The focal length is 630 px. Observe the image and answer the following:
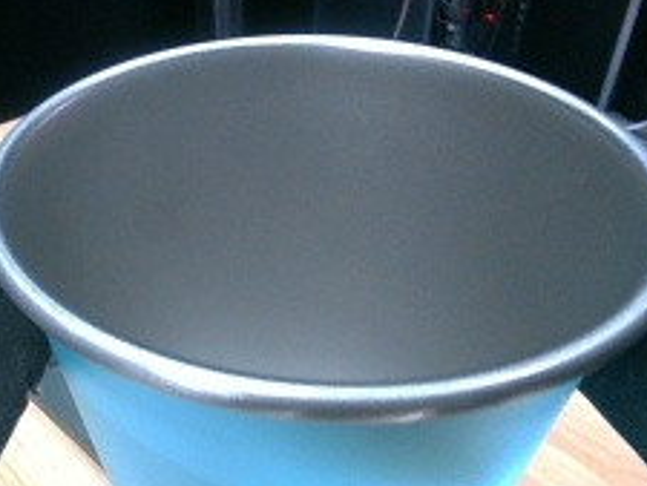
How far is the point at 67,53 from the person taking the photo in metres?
1.36

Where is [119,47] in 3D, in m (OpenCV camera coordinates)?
(-0.503, -0.482, 1.467)

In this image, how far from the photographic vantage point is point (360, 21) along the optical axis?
1526mm

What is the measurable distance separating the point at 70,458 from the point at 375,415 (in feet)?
0.97

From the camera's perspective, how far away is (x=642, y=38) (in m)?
1.92

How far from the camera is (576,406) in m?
0.36

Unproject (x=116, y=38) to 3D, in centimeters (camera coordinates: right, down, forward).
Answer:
(-50.5, -49.9, 145.1)

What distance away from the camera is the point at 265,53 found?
0.365 feet

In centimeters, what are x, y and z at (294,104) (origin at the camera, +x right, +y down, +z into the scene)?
(-0.6, -2.6, 11.6)

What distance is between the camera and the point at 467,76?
0.10 m

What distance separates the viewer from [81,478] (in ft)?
0.96

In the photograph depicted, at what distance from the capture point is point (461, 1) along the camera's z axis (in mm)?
1910

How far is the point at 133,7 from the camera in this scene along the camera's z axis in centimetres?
145.6

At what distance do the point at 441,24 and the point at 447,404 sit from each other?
6.405ft
